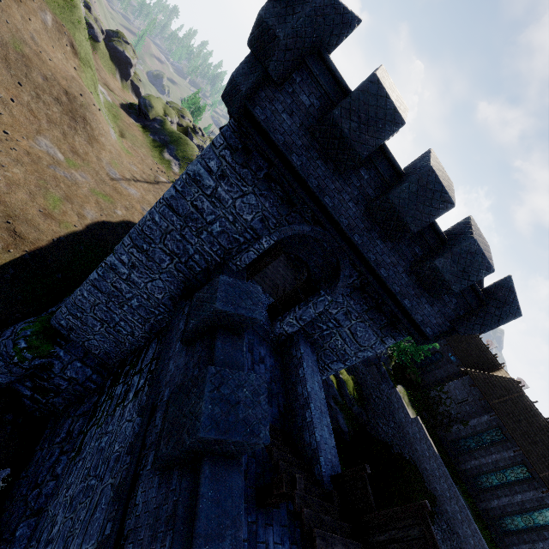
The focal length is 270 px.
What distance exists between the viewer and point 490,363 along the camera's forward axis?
1248 inches

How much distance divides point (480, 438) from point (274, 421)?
29716mm

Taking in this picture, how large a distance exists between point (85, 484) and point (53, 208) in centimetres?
1688

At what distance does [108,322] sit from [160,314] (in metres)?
2.52

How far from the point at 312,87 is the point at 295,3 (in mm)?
1590

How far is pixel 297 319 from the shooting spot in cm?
1049

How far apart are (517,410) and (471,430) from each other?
4.60 metres

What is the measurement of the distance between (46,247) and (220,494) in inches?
702

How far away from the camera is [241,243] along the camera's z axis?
31.0 ft

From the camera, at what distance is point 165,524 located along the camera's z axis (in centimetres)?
470

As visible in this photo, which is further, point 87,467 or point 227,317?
point 87,467

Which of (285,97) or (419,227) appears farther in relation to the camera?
(419,227)

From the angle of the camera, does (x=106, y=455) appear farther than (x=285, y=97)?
Yes

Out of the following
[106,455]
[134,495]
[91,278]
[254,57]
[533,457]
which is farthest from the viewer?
[533,457]

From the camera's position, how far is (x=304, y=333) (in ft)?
36.0

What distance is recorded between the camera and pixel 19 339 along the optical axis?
1138 cm

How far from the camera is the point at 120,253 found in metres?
10.1

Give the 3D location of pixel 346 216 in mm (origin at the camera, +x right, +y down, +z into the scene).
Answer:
(2162, -1727, 8188)

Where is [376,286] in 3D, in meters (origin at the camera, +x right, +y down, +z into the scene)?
(3.42, 0.42, 9.24)

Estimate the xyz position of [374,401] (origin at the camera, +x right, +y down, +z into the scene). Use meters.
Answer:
(10.78, 13.65, 29.61)

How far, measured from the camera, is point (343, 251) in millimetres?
9141

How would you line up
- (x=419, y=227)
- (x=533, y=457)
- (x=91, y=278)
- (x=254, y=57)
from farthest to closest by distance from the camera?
(x=533, y=457) → (x=91, y=278) → (x=419, y=227) → (x=254, y=57)

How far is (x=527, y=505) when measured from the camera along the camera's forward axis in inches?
923
